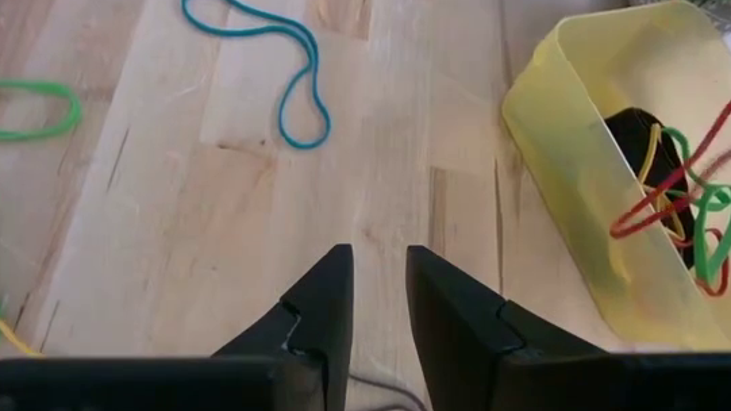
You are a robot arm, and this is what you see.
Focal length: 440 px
I'm checking: point [665, 39] further than 0.54 metres from the camera? Return a boolean. false
What margin of depth does point [312, 7] have over point [226, 285]? 0.067 metres
Checking: how far is point [16, 143] from my camera right now? 0.200 metres
Does the gap between the lens and point [415, 208] exceed 0.11 metres? Return a boolean. true
